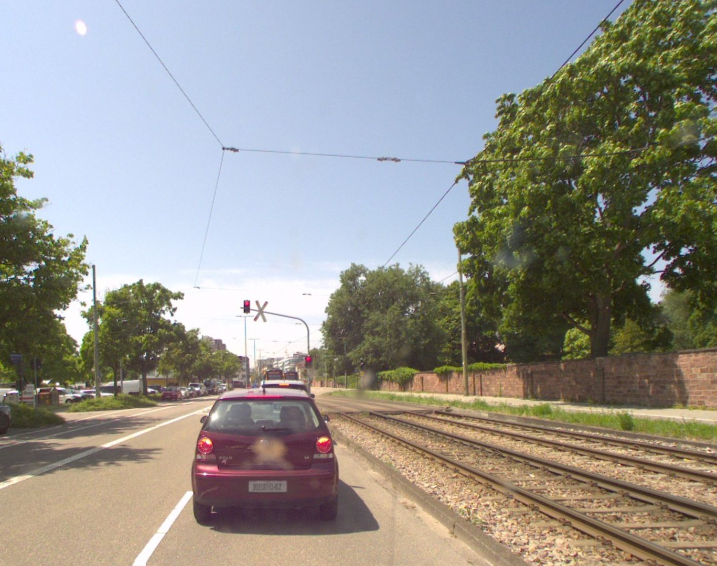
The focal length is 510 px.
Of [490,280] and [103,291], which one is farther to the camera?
[103,291]

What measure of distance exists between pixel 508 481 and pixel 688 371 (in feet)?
51.6

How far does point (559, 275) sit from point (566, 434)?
33.9 feet

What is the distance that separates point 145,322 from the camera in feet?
156

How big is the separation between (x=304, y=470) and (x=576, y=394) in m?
23.9

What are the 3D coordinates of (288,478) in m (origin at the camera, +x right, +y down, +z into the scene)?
(-0.70, 1.92, 4.84)

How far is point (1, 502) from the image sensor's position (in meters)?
5.46

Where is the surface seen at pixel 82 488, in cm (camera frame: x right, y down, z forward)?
(-404, 292, 651)

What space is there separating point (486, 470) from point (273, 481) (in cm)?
506

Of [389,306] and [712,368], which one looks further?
[389,306]

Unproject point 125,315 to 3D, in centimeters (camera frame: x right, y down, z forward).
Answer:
(-1942, 235, 3980)

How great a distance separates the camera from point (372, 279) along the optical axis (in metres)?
72.6

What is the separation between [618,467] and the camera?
30.1 feet

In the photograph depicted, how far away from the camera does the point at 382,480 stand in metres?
7.86

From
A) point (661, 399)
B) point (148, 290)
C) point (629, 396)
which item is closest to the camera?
point (661, 399)

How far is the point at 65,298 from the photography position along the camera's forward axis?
2069cm

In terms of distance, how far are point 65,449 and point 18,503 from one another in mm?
6018

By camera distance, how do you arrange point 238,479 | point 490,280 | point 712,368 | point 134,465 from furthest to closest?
point 490,280, point 712,368, point 134,465, point 238,479

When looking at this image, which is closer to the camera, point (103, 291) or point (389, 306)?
point (103, 291)

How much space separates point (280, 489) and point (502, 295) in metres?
25.4

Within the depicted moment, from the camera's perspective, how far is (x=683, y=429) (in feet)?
40.1

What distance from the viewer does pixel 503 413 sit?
1995 cm

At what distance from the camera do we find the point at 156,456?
980 centimetres
